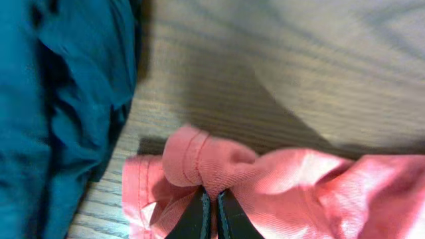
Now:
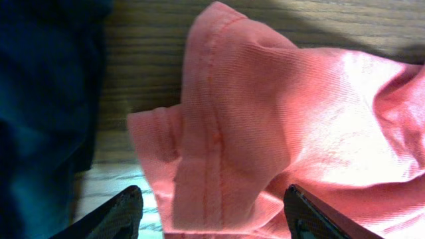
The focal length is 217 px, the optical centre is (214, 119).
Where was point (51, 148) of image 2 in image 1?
[79, 163]
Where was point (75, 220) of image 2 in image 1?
[77, 215]
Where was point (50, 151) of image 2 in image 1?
[78, 164]
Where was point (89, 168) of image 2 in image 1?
[98, 181]
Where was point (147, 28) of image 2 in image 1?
[157, 102]
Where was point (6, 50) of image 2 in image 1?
[77, 111]
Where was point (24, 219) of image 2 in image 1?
[52, 199]
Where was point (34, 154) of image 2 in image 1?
[70, 164]
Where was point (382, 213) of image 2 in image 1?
out of view
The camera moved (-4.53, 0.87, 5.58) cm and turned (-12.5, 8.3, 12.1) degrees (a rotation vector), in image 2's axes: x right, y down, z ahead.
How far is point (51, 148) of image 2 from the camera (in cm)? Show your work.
Match in image 1: (79, 163)
Lens distortion: small
Without the rotation = (79, 163) rotated by (12.5, -8.3, -12.1) degrees = (46, 150)
Shift in x = 46 - 51 = -5 px, too small to triangulate
Depth by eye ≈ 8.3 cm
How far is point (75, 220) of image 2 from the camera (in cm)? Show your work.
Match in image 1: (77, 215)
Lens distortion: small
Without the rotation = (77, 215) rotated by (12.5, -8.3, -12.1) degrees = (63, 199)
Shift in y = 199 - 220 = -21 px
Pixels from centre = 199 - 119 = 80 px
Depth = (focal length · move down - pixels from centre · move ahead) / shift = (217 · 0.87 - 80 · 5.58) / (-21) = (188.79 - 446.4) / (-21) = -257.61 / (-21) = 12.3 cm
